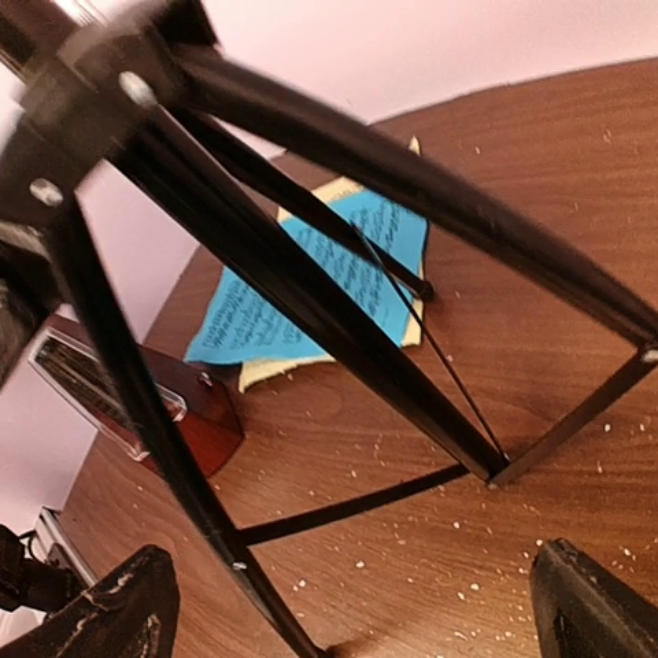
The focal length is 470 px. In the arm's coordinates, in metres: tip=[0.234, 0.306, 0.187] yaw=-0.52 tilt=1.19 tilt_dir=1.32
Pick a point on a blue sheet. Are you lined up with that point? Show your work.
Blue sheet: pixel (244, 329)
Where the gripper would land if lowered vertically: (540, 604)
Gap right in the picture ≈ -0.257 m
Gap up in the picture ≈ 0.315 m
Picture right, in the arm's axes = (cos(yaw), sin(yaw)) = (cos(-0.52), sin(-0.52)) = (0.868, -0.497)
Picture up, in the arm's axes = (-sin(yaw), cos(yaw)) = (0.497, 0.868)
Move = gap right × picture right + gap up × picture up = -0.257 × (0.868, -0.497) + 0.315 × (0.497, 0.868) = (-0.067, 0.401) m
New position = tip + move = (0.234, 0.306) + (-0.067, 0.401) = (0.167, 0.707) m
Length of the move = √((-0.067)² + 0.401²) = 0.407 m
Lined up (within 0.02 m)? 0.407 ≥ 0.02, so no
